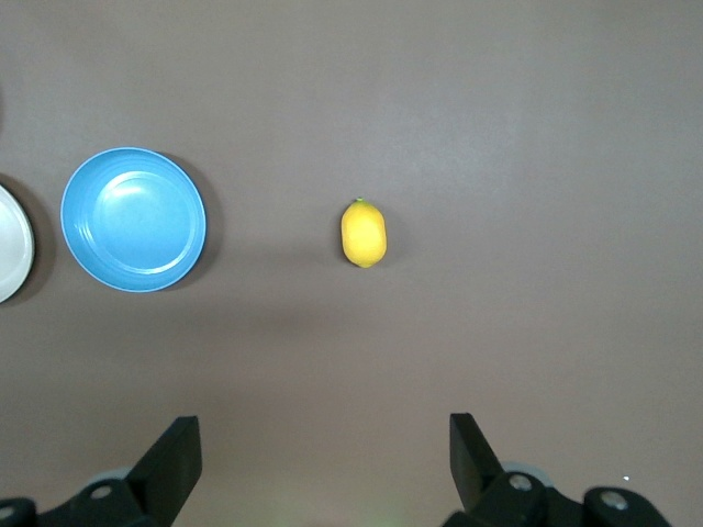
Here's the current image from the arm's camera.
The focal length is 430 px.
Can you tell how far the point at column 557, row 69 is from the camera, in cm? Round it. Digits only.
56
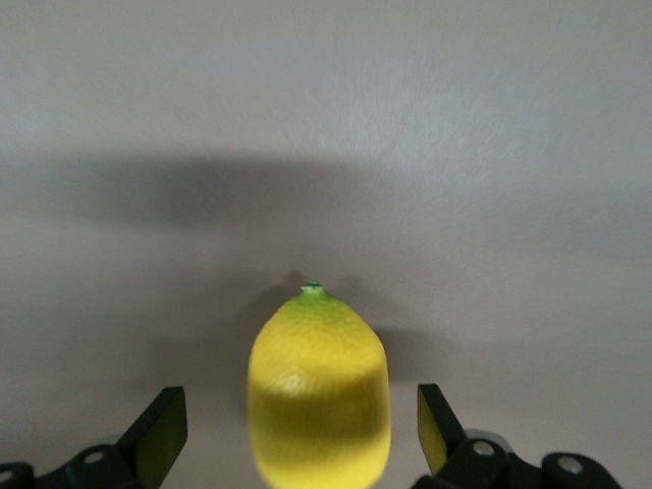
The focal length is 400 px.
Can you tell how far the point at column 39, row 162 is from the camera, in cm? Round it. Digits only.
18
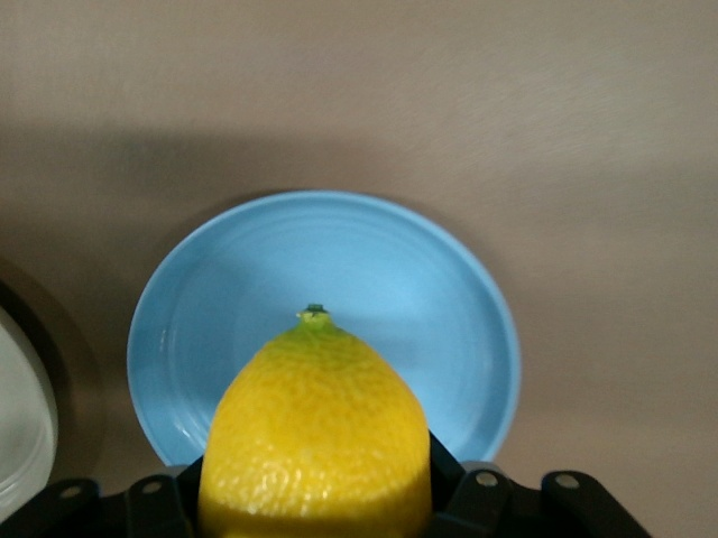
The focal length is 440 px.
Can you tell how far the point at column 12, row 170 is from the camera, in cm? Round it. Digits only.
22
